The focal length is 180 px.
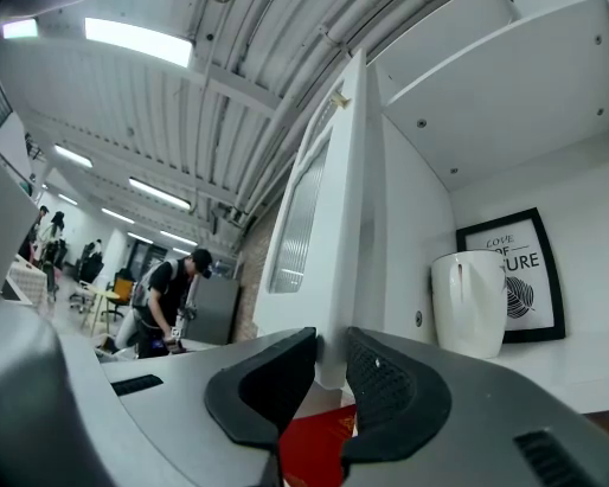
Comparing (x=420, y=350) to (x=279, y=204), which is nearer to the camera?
(x=420, y=350)

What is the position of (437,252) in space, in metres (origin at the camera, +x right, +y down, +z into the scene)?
(0.172, 0.013, 0.195)

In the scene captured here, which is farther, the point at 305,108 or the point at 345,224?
the point at 305,108

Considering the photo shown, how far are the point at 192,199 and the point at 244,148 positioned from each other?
75.98 inches

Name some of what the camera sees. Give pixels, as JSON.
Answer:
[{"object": "door", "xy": [311, 197]}]

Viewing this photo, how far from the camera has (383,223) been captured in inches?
5.63

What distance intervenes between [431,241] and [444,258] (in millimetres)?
67

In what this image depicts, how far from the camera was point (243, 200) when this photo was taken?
2395mm

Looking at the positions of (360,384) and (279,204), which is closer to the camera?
(360,384)

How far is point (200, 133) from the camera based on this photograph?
1.823m

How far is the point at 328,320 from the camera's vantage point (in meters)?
0.110

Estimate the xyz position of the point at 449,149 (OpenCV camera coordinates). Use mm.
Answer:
(238, -159, 220)

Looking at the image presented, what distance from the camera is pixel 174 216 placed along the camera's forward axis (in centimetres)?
372.6

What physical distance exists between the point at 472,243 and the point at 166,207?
4948 millimetres

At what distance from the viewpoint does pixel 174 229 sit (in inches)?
165.17

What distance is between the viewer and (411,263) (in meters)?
0.155

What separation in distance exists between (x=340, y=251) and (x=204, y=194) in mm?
3227

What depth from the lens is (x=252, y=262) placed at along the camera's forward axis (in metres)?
2.156
